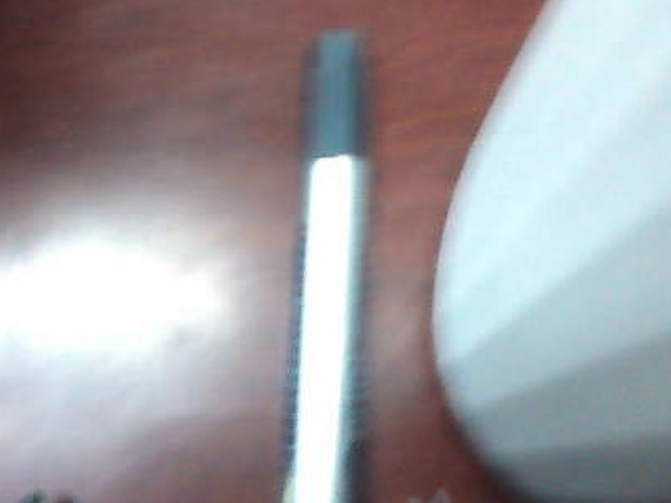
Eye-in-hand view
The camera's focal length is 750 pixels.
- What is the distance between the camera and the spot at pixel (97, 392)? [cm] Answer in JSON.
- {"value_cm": 11.0}
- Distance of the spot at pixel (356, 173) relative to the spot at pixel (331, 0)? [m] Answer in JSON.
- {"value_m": 0.040}
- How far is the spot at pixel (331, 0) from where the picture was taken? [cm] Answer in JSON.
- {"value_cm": 13.1}
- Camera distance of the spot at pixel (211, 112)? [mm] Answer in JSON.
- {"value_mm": 124}
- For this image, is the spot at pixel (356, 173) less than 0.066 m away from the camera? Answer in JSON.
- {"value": false}
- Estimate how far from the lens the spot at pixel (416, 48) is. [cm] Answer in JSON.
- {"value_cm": 12.9}
